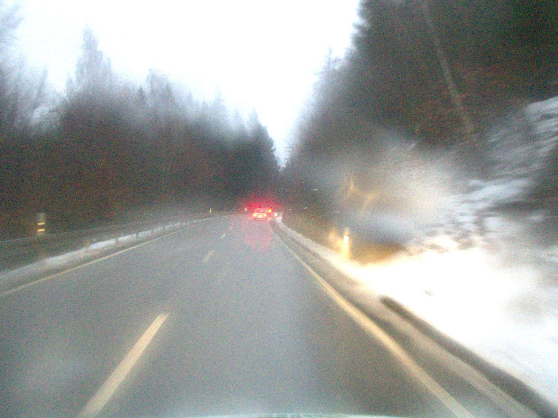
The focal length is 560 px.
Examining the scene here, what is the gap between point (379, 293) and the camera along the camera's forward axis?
36.0 ft

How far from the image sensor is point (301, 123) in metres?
55.7

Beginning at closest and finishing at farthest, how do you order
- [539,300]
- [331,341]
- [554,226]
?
[331,341], [539,300], [554,226]

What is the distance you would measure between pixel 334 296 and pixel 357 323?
6.80 ft

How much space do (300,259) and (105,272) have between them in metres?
6.86

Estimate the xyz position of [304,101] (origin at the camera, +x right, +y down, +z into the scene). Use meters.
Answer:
(2.57, -10.29, 56.58)

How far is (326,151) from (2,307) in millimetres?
45873

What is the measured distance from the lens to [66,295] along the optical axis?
944cm

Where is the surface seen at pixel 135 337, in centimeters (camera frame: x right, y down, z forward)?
(-171, 146, 670)

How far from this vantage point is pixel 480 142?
17.2 metres

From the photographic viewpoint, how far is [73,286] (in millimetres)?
10918

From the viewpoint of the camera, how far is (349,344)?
645cm

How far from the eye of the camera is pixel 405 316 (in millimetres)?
8220

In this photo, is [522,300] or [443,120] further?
[443,120]

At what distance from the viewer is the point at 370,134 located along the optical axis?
4193cm

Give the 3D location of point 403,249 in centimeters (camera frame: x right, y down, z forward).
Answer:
(302, 94, 1370)

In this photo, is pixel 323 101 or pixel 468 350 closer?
pixel 468 350

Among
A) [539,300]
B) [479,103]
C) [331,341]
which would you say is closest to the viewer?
[331,341]

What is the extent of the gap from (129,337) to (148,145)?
44464 mm

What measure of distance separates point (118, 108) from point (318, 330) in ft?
122

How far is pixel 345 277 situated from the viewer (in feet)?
42.5

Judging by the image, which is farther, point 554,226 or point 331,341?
point 554,226

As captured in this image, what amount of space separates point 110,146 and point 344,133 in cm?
1672
